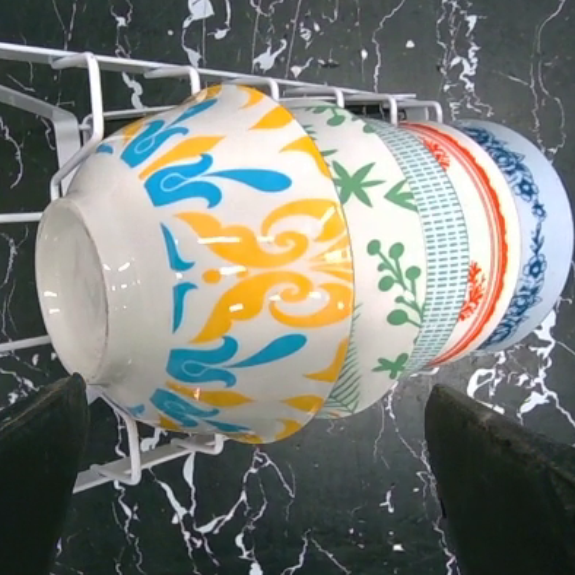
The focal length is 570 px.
Prompt: Along the gripper's pointing axis, does a displacement of 10 mm bring the fingertips beyond the plane level with the bowl at (194, 257)?
Response: no

Prompt: Holding the gripper in place, does the bowl at (194, 257) have to shift left to align with it horizontally?
Response: no

